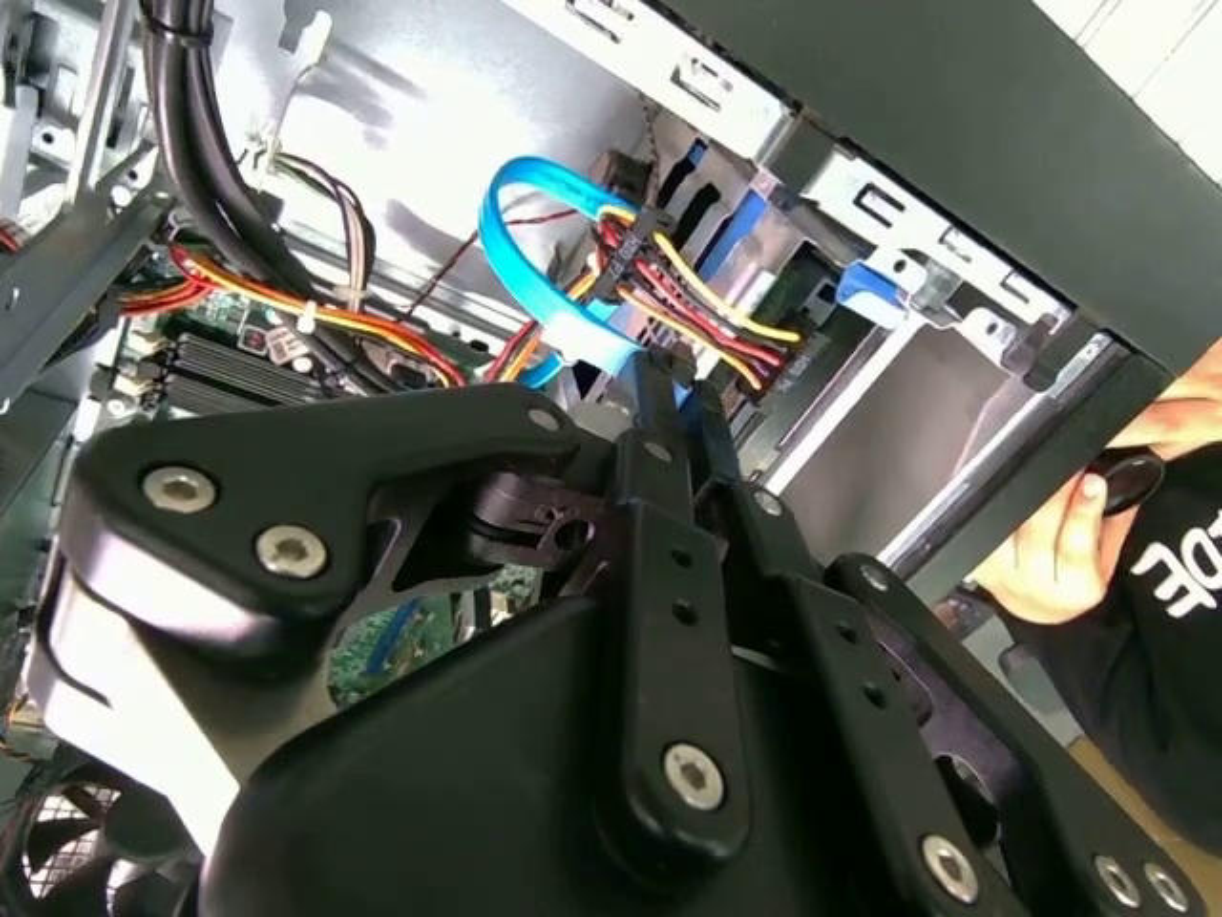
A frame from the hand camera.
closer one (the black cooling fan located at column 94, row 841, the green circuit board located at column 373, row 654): the black cooling fan
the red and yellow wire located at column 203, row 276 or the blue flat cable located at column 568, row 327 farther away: the red and yellow wire
